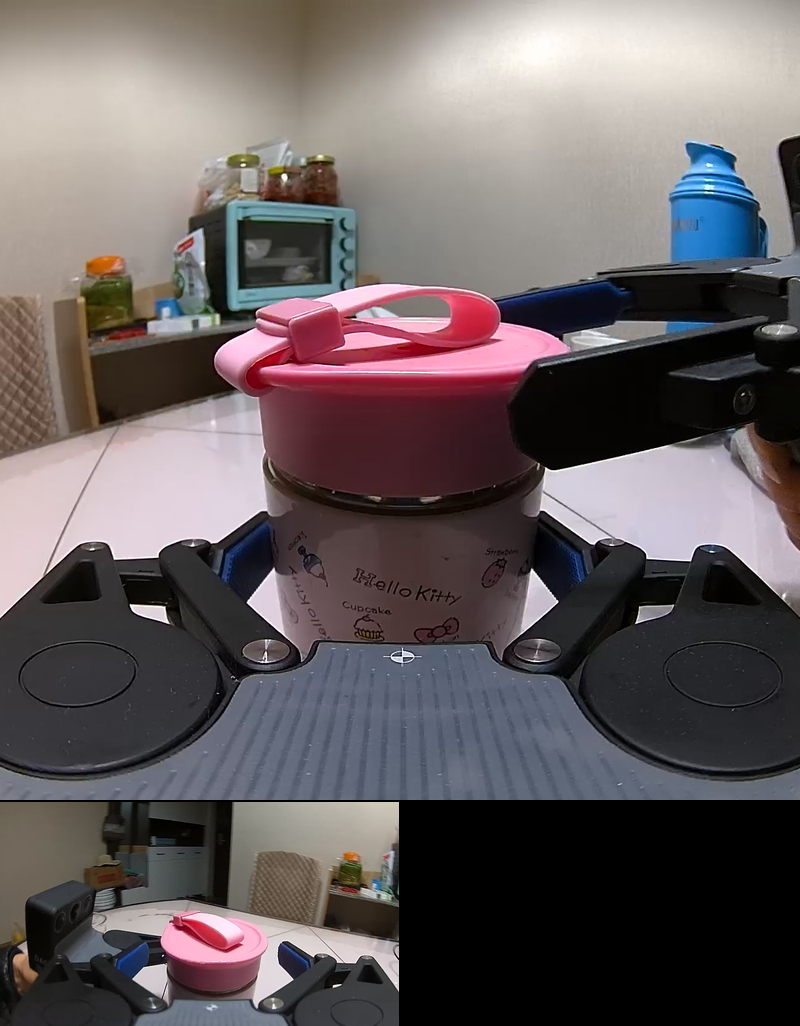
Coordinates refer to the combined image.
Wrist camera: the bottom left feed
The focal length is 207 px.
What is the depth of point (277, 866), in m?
1.191
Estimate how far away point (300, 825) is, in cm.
118.2
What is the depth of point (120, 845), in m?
2.359
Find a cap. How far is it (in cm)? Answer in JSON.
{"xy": [214, 957], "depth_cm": 13.6}
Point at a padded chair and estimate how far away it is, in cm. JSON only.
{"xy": [286, 885], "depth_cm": 116.9}
